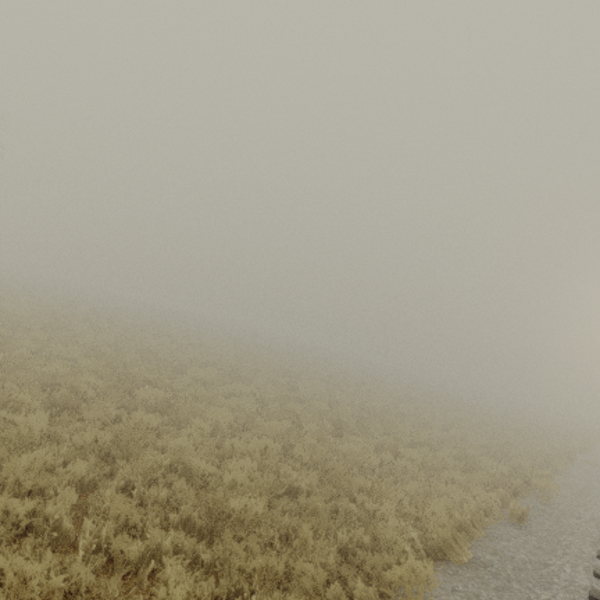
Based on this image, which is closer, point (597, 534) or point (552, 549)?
point (552, 549)

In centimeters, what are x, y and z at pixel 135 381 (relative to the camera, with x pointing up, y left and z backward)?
(-229, 460, -1178)

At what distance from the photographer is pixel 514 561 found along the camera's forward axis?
7.10m

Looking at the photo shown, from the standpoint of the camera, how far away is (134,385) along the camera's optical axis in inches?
453

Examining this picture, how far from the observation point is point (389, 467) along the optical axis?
10589mm

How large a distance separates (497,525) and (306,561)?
4.92 m

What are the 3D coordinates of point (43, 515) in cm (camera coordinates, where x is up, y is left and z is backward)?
(-253, 299, -478)

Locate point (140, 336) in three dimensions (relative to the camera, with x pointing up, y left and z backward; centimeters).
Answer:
(-196, 824, -2193)

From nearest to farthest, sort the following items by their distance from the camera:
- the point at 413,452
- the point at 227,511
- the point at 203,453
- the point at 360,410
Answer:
1. the point at 227,511
2. the point at 203,453
3. the point at 413,452
4. the point at 360,410

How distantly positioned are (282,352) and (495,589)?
33.6m

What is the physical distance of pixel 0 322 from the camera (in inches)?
575

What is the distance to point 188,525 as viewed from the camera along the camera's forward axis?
5.89 metres

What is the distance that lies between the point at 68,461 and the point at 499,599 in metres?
6.10

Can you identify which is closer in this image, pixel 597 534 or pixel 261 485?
pixel 261 485

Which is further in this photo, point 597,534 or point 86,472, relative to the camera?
point 597,534

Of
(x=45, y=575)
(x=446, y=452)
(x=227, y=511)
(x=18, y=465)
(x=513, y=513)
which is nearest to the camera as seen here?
(x=45, y=575)

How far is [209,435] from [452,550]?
535cm

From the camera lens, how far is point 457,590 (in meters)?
5.64

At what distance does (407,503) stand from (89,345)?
38.3 feet

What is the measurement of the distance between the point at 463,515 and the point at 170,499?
5665 millimetres

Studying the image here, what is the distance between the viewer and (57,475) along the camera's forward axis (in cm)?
578

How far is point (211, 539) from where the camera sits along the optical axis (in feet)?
19.3
